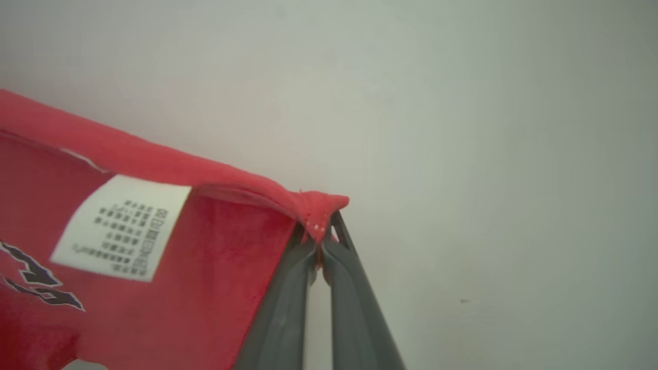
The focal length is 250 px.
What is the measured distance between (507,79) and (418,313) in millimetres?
237

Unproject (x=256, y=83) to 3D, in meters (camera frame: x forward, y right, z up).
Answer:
(0.199, -0.056, 0.095)

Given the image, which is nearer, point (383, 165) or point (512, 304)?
point (383, 165)

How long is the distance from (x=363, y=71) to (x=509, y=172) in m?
0.16

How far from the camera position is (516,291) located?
26.2 cm

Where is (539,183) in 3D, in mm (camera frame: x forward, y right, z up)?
(226, 195, 19)

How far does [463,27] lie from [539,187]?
6.16 inches

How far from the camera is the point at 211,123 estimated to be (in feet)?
0.67

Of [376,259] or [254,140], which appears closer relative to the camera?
[254,140]

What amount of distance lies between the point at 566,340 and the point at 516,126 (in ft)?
0.89

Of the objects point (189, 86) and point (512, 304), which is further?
point (512, 304)

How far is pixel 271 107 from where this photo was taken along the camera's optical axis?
203mm

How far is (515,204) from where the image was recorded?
232mm

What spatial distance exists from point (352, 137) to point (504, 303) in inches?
9.53

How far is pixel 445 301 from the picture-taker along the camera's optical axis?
0.27 meters

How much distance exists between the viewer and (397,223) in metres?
0.24

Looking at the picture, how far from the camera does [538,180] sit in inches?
8.88

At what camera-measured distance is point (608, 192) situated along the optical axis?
229mm

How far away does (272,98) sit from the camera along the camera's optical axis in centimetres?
20.2

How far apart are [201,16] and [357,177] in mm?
175

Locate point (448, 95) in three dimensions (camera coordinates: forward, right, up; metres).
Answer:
(0.208, 0.100, 0.090)
